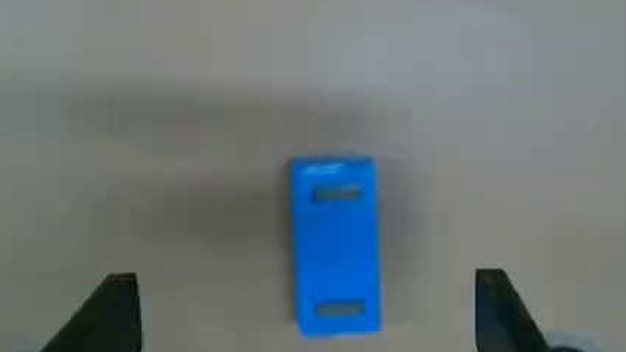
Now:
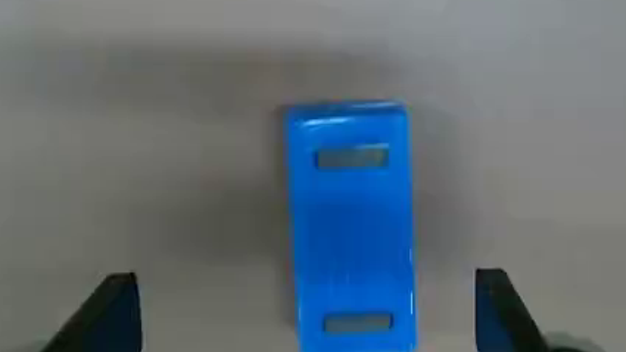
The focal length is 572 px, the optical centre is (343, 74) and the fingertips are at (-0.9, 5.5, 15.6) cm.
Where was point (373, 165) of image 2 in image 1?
[351, 200]
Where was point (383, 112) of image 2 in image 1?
[359, 164]
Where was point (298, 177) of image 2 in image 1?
[300, 208]
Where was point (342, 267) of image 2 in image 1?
[330, 269]
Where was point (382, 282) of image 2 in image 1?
[357, 279]
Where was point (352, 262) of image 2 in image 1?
[337, 266]
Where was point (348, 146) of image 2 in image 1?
[334, 188]
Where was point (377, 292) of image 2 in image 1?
[354, 286]
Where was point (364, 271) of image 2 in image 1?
[345, 271]
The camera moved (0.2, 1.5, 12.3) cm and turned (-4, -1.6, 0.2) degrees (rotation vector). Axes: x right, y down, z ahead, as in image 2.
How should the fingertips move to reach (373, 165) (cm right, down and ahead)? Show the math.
Same point in image 1: (351, 200)
Lens distortion: small
With the camera's turn undone = (351, 200) rotated by (4, 1.6, -0.2) degrees = (367, 159)
Shift in x = 367 - 373 = -6 px, too small to triangulate
Depth ≈ 24.2 cm
Right of the camera = (x - centre x) × depth / focal length = (373 - 343) × 24.2 / 572 = 1.3 cm
Down from the camera = (y - centre y) × depth / focal length = (165 - 74) × 24.2 / 572 = 3.8 cm
From the fingertips = (right, down, depth) - fingertips = (1.3, 3.8, 24.2) - (-0.9, 5.5, 15.6) = (2.2, -1.7, 8.6) cm
Would closing now pinch that exact spot? no
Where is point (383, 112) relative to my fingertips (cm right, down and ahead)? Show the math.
Same point in image 1: (359, 164)
Lens distortion: small, but there's too little parallax to triangulate reliably
Depth ≈ 24.7 cm
Right of the camera = (x - centre x) × depth / focal length = (383 - 343) × 24.7 / 572 = 1.7 cm
Down from the camera = (y - centre y) × depth / focal length = (112 - 74) × 24.7 / 572 = 1.6 cm
From the fingertips = (right, down, depth) - fingertips = (1.7, 1.6, 24.7) - (-0.9, 5.5, 15.6) = (2.6, -3.9, 9.1) cm
Would closing now pinch that exact spot? no
